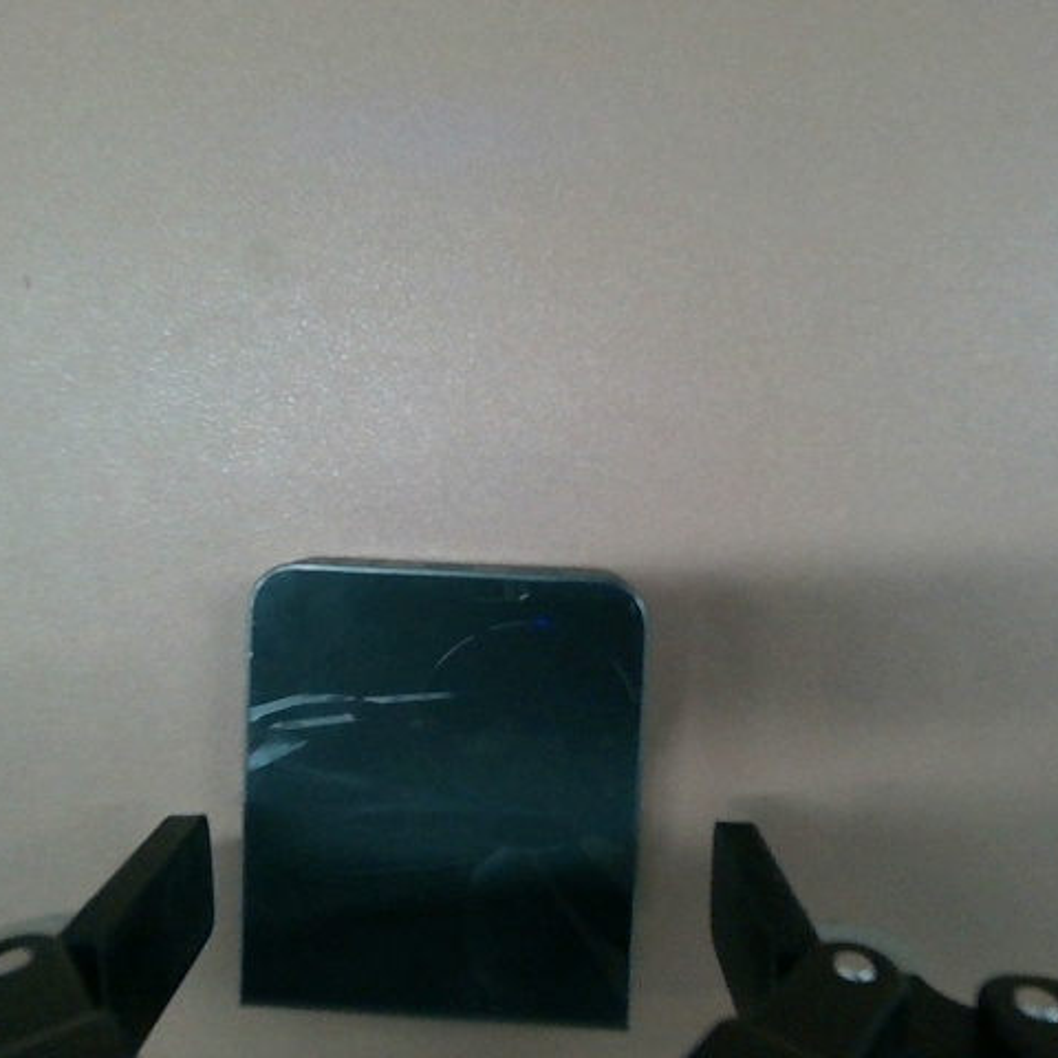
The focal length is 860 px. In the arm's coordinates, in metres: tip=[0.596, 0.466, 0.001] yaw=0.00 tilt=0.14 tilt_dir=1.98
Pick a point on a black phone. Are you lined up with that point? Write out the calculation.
Black phone: pixel (441, 750)
Where the gripper would land: (469, 842)
Gap right in the image ≈ -0.004 m
Gap up in the image ≈ 0.020 m
Image right, in the arm's axes = (cos(yaw), sin(yaw)) = (cos(0.00), sin(0.00)) = (1.000, 0.000)
Image up, in the arm's axes = (-sin(yaw), cos(yaw)) = (0.000, 1.000)
Move = gap right × image right + gap up × image up = -0.004 × (1.000, 0.000) + 0.020 × (0.000, 1.000) = (-0.004, 0.020) m
New position = tip + move = (0.596, 0.466) + (-0.004, 0.020) = (0.592, 0.486) m
Distance to move = √((-0.004)² + 0.020²) = 0.02040 m
Lined up (within 0.02 m)? 0.02040 ≥ 0.02, so no
